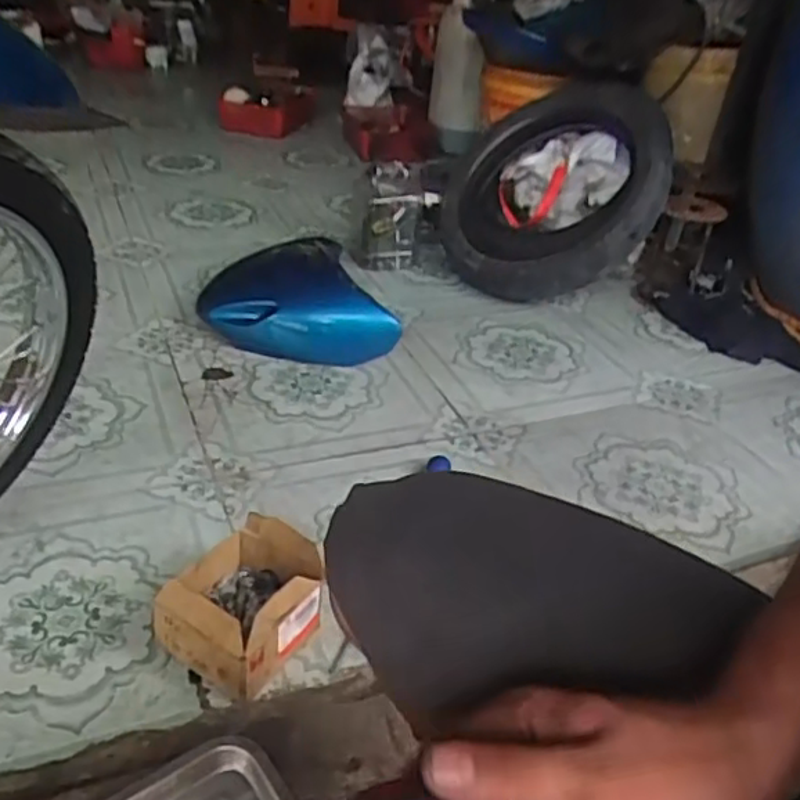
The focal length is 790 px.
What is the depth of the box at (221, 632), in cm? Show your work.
Opposite edges: (304, 535), (186, 666)
Physical size ≈ 18.9 cm
Size in the image = √((304 − 186)² + (666 − 535)²) = 176 px
Distance from the camera = focal length × physical size ÷ size in the image = 790 × 18.9 ÷ 176 = 84.8 cm
